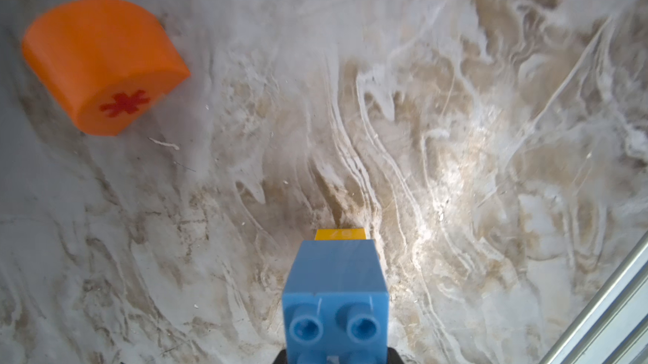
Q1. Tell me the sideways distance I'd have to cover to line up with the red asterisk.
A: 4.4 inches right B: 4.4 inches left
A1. B

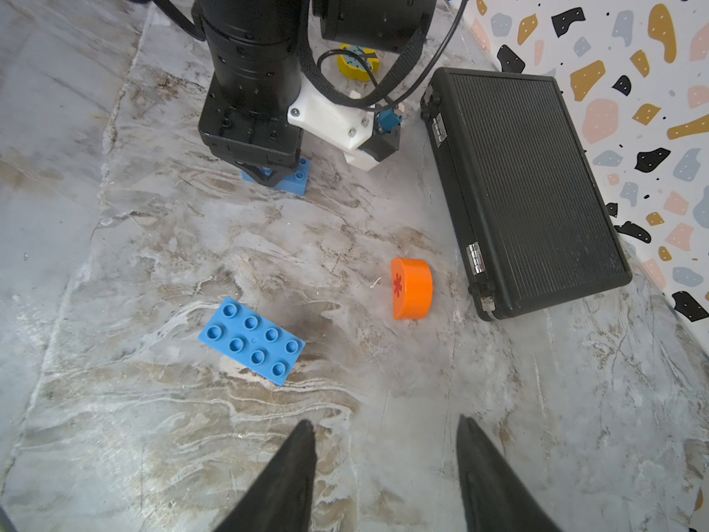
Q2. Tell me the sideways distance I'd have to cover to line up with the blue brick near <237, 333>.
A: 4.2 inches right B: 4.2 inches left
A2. B

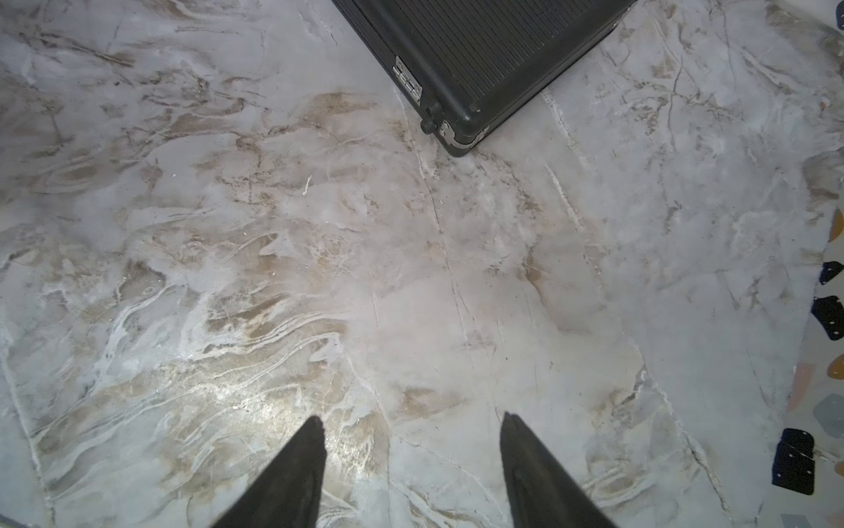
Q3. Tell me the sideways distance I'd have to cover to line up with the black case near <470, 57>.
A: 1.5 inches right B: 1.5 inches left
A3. A

